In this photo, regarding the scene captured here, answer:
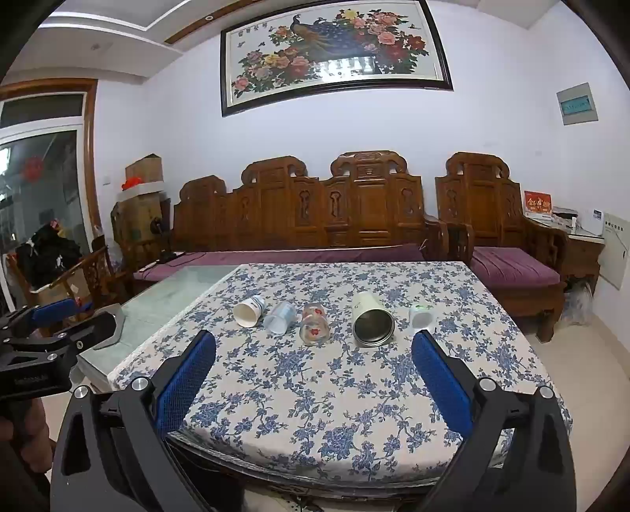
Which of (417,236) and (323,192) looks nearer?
(417,236)

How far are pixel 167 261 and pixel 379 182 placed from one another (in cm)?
171.9

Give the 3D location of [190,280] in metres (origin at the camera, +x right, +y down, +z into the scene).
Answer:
(-0.560, 0.068, 1.001)

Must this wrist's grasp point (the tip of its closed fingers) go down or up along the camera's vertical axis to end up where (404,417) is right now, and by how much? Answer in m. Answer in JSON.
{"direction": "down", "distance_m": 0.203}

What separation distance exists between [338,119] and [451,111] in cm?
82.8

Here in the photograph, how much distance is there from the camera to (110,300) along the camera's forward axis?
108.3cm

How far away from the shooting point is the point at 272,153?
1.681 metres

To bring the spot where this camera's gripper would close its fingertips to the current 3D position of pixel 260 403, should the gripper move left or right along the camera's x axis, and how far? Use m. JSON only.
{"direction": "left", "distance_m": 0.095}

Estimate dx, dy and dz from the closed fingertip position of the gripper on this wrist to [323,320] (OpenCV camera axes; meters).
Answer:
(0.020, 0.084, 0.395)

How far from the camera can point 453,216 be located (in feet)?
4.665

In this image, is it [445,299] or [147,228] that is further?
[147,228]

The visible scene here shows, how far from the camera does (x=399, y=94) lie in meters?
1.307

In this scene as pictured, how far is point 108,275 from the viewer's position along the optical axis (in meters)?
1.192

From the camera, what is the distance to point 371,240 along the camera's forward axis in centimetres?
157.3

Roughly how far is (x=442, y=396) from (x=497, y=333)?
1.780 ft

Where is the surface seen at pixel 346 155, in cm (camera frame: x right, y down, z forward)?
(22.6, -75.5, 153.9)

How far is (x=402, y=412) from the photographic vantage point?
318mm

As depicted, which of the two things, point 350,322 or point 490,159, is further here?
point 490,159

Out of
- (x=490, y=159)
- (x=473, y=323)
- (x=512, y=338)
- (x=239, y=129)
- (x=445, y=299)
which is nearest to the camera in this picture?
(x=512, y=338)

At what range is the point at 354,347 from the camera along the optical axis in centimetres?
49.9

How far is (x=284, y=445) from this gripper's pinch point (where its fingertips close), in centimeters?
28.1

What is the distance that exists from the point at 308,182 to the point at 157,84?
217.9 centimetres

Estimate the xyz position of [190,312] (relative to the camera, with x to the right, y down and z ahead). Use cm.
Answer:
(-39.6, 15.3, 69.8)

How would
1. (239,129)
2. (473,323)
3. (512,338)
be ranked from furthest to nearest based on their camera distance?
(239,129) > (473,323) > (512,338)

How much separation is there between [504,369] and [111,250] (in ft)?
7.876

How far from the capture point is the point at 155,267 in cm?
158.5

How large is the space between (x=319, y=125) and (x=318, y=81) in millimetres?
369
